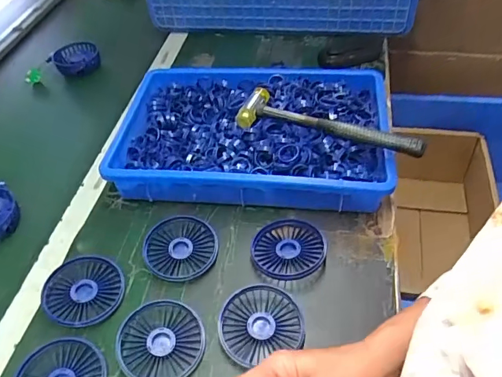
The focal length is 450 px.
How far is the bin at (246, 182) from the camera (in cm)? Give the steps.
Endpoints: (102, 158), (396, 164)
Real size ≈ 42.2 cm
Size in the image = √((396 − 102)² + (164 − 158)²) = 294 px
Depth = focal length × real size ÷ size in the image = 450 × 42.2 ÷ 294 = 64.6 cm
